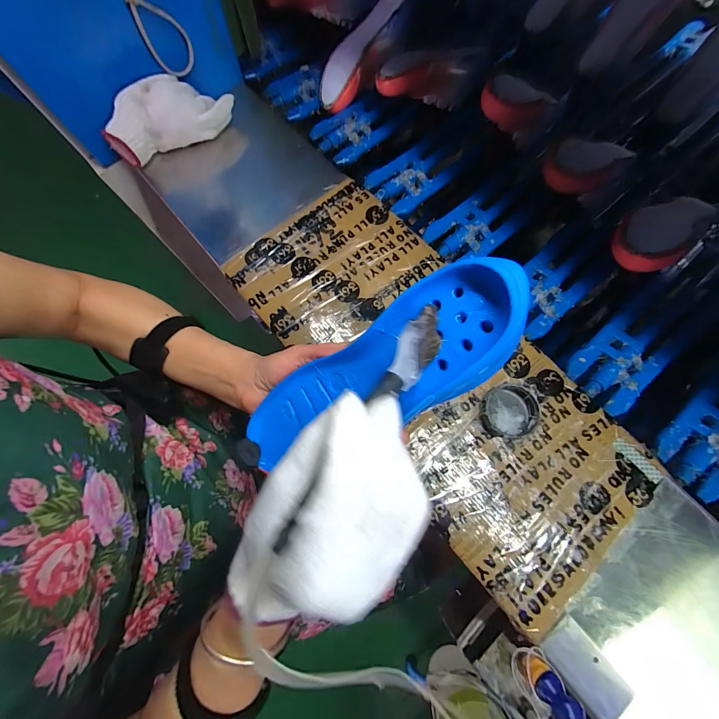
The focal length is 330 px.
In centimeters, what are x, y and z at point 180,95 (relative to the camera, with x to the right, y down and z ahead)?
(-25.9, -38.2, 47.5)

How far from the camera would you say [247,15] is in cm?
54.0

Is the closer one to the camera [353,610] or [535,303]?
[353,610]

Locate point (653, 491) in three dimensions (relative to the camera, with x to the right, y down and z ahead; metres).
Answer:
(0.329, 0.148, 0.368)

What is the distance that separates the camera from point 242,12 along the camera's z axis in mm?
533

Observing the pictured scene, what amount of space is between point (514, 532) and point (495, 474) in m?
0.06

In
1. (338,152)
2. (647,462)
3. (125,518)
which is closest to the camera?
(125,518)

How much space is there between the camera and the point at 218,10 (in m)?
0.53

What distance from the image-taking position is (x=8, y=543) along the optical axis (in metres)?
0.16

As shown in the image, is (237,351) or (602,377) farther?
(602,377)

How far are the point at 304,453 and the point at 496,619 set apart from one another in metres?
0.40

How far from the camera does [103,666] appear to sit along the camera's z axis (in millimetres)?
263

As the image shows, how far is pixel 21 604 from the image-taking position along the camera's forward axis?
0.16 meters

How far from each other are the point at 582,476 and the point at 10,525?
47.6 centimetres

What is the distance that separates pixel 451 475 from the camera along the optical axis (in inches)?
14.78

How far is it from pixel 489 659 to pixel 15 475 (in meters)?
0.48

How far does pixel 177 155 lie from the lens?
537mm

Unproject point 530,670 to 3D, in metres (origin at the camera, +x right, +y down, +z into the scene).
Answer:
(0.164, 0.299, 0.315)

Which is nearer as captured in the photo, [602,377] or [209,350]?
[209,350]

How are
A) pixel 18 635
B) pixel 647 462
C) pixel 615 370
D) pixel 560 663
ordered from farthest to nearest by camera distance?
pixel 615 370 → pixel 647 462 → pixel 560 663 → pixel 18 635

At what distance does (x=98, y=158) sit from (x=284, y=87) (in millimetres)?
340

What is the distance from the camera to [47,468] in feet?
0.59

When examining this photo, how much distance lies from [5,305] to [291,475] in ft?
0.91
